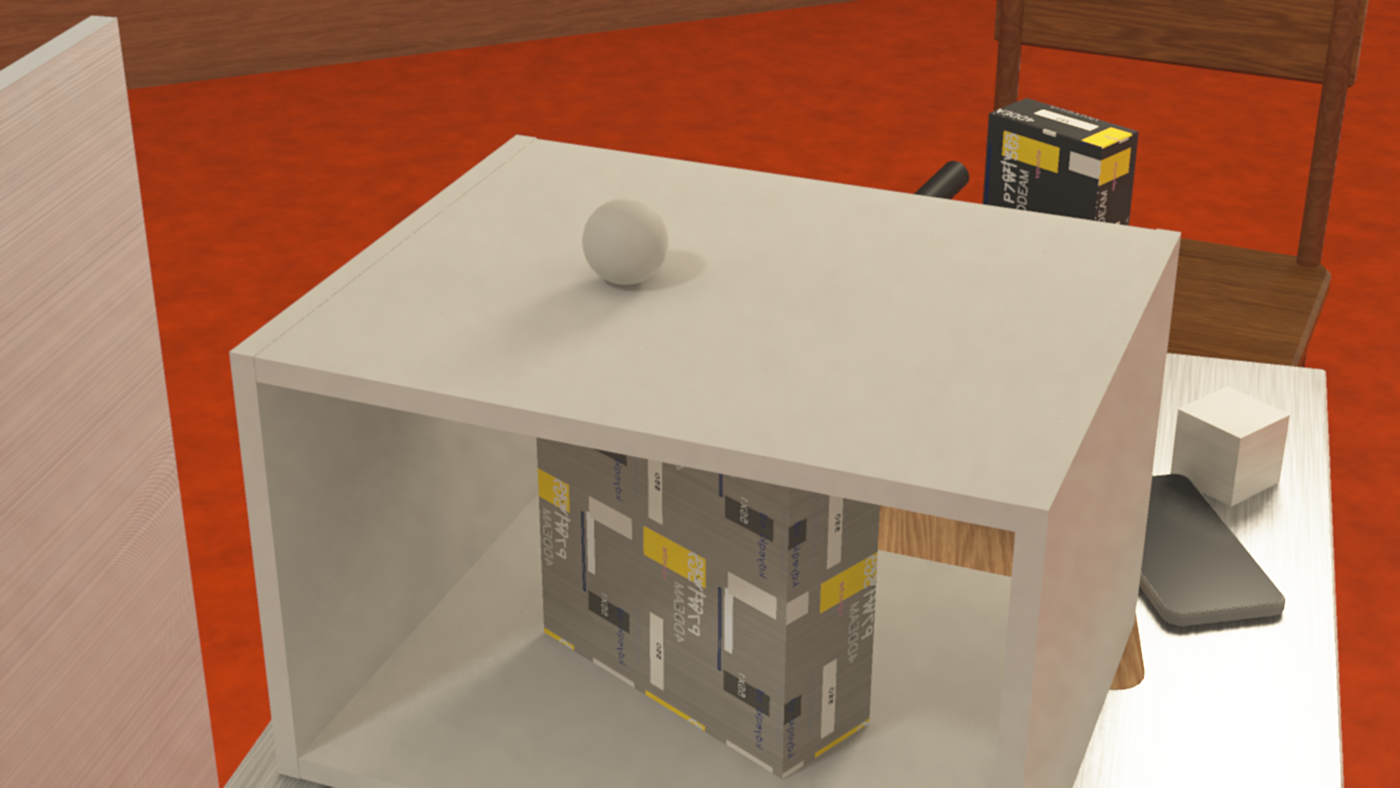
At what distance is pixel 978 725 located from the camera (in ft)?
3.350

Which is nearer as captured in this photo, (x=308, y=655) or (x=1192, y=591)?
(x=308, y=655)

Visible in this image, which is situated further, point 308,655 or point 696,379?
point 308,655

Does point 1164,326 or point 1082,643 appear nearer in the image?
point 1082,643

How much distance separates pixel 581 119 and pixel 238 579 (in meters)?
1.740

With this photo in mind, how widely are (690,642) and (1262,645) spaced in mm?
320

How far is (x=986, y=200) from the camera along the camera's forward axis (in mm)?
1340

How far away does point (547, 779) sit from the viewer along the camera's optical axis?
0.983 m

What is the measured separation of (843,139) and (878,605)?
3.066 meters

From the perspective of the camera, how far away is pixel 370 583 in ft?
3.401

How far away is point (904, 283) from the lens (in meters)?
0.965

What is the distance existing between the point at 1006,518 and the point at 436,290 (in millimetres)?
304

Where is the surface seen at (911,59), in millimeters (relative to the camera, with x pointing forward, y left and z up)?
(4542, -460, 728)

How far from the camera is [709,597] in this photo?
0.977m

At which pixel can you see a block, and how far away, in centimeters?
(1230, 445), 121.7 centimeters

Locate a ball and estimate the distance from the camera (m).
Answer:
(625, 241), 0.938 m

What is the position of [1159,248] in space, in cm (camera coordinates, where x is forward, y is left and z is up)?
(100.0, -22.0, 7.0)

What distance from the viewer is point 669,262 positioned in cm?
98.5

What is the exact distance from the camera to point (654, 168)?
3.580ft
